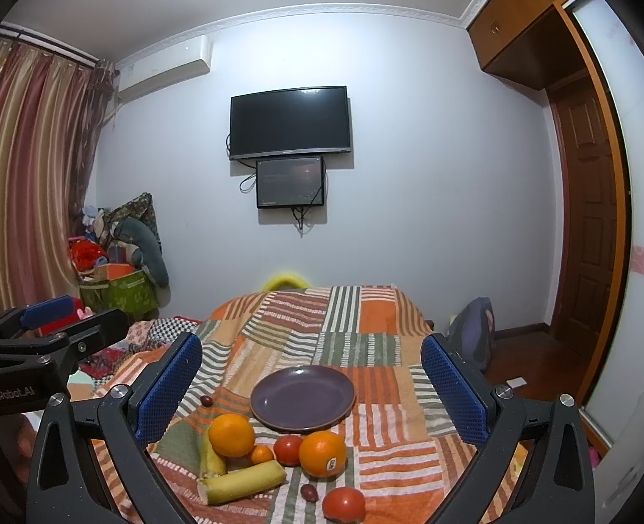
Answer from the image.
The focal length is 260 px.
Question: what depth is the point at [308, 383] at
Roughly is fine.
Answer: Seen from the camera, the point at [308, 383] lies at a depth of 48 cm.

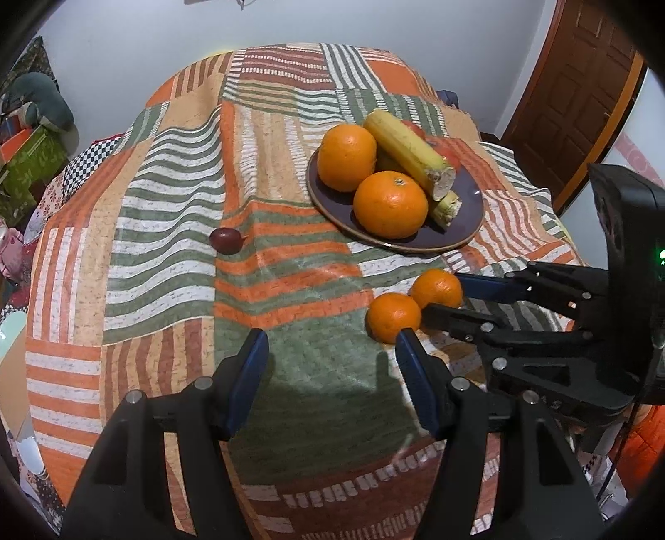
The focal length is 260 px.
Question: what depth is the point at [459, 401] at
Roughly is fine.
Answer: Seen from the camera, the point at [459, 401] lies at a depth of 6 cm.

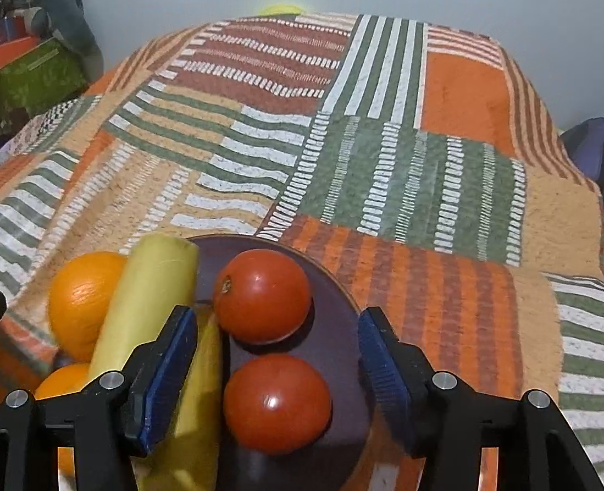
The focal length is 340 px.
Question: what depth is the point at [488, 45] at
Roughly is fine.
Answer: Seen from the camera, the point at [488, 45] lies at a depth of 40 cm.

